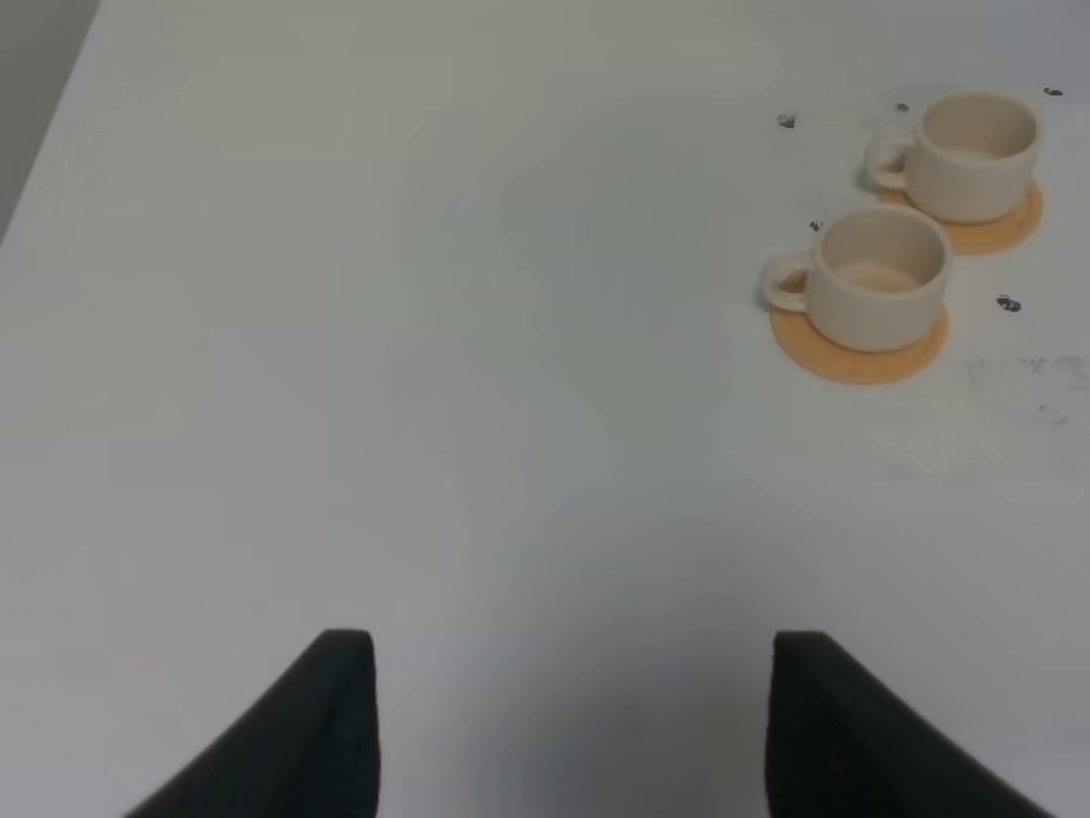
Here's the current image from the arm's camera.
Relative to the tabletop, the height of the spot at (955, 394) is 0.00 m.
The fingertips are 0.21 m off the tabletop.
